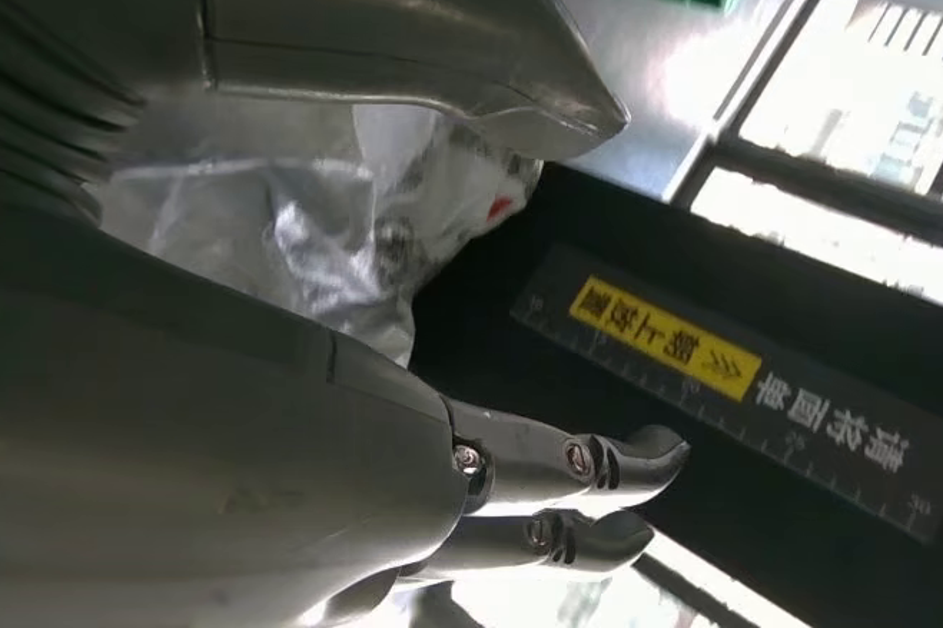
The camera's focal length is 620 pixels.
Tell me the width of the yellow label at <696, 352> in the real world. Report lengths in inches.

Approximately 0.9 in

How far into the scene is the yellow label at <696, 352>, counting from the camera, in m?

Approximately 0.281 m

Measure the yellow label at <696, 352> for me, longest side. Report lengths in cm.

Approximately 9.0 cm

